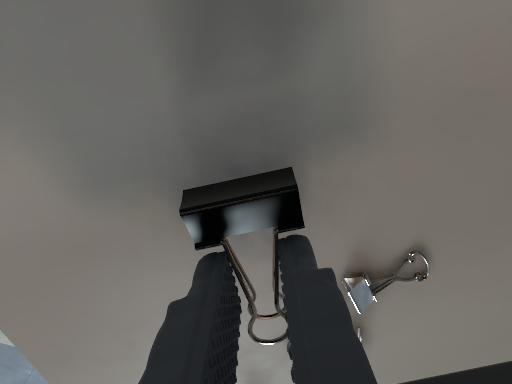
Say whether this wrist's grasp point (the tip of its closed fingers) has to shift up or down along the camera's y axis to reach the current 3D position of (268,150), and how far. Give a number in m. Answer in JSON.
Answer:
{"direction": "up", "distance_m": 0.047}

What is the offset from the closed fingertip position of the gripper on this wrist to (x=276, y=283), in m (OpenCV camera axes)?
(0.006, 0.003, -0.004)

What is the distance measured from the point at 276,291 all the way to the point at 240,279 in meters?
0.014

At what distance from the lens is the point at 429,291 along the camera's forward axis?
25.6 cm

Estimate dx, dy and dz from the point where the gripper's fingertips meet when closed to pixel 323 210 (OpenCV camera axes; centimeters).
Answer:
(2.8, -2.3, 3.0)

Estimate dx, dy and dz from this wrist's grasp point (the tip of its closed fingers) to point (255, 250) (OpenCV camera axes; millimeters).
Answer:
(-1, -4, 41)

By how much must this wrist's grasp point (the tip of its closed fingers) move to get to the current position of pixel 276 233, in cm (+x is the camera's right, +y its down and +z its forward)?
(0.6, -1.6, -0.6)

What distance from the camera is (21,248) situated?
209mm

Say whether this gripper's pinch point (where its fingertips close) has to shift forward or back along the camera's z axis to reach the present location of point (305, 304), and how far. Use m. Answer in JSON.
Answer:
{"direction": "back", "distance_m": 0.061}

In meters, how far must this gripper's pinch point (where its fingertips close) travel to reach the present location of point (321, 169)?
0.050

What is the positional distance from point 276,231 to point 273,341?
0.137ft

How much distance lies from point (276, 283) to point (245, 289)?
1.2cm

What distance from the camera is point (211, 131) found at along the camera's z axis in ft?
0.597

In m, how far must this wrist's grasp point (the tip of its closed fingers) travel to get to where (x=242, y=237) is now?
0.037

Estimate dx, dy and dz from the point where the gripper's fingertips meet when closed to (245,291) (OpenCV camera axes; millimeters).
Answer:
(-5, 6, -4)

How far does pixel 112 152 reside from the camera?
18.4 cm

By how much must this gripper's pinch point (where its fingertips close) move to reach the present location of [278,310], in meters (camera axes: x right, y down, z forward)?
(0.007, 0.013, -0.003)

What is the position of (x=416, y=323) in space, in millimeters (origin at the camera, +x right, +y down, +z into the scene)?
(91, 74, 273)

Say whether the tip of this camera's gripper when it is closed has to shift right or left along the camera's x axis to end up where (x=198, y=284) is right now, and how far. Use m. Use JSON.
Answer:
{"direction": "left", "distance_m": 0.019}

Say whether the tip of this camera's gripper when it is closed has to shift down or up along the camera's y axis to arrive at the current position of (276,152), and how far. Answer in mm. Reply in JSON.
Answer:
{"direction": "up", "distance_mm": 46}
